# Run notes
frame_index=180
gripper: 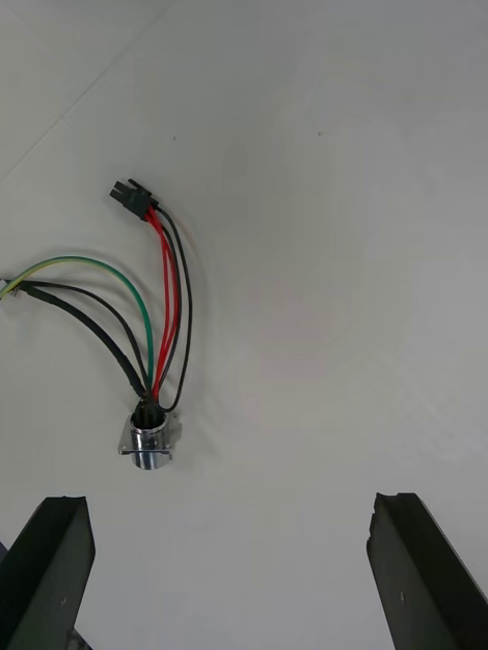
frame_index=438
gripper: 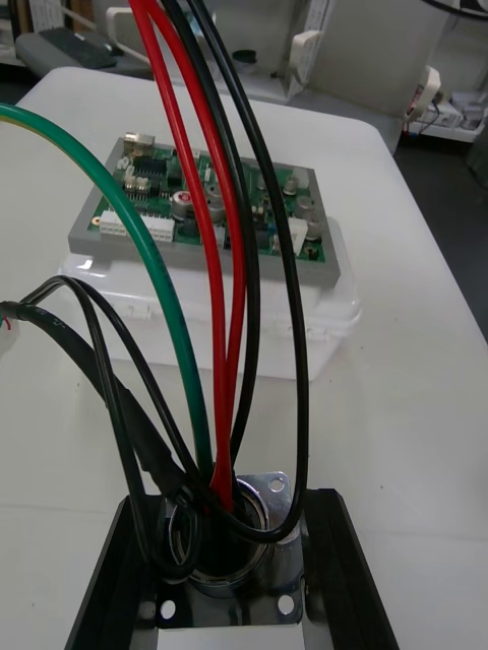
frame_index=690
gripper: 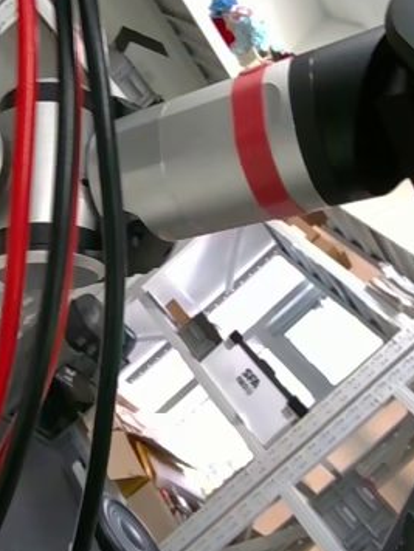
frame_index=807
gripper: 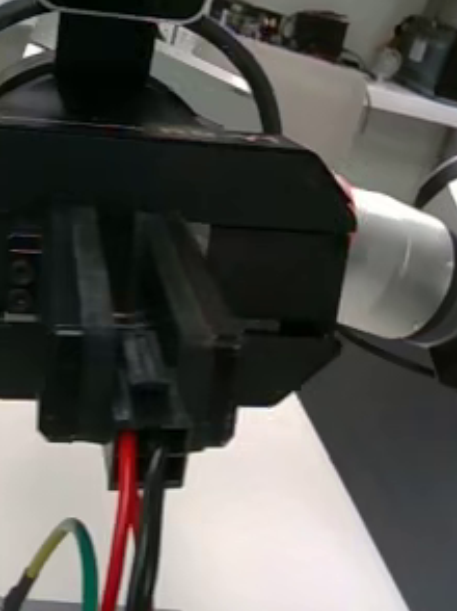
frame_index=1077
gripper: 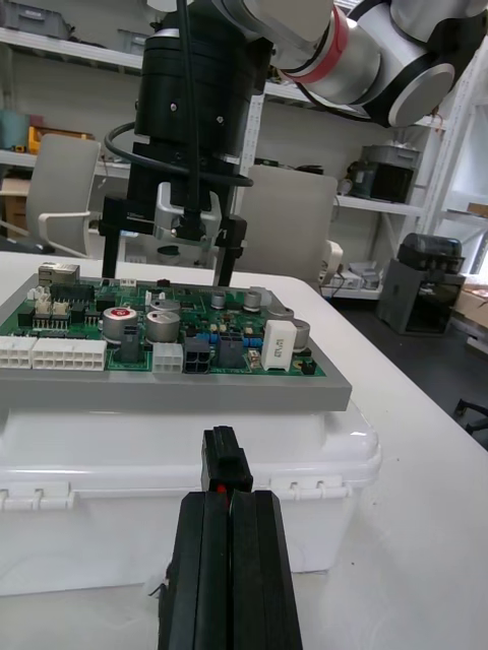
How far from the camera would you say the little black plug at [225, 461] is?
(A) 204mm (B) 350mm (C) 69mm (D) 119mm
(D)
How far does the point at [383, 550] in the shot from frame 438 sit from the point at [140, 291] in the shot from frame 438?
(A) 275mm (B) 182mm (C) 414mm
(A)
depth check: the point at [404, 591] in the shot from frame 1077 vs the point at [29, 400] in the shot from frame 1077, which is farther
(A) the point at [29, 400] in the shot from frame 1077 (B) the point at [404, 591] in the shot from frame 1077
(B)
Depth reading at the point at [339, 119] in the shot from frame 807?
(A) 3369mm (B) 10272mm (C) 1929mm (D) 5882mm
(C)
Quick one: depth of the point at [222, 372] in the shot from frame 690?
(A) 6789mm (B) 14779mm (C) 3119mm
(C)
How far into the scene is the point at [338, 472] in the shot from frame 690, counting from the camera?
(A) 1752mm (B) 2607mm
(B)
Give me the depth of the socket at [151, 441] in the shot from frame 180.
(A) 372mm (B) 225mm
(B)
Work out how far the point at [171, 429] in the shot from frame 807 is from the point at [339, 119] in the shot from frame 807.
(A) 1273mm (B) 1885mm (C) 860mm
(B)
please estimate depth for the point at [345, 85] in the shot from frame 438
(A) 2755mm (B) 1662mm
(B)
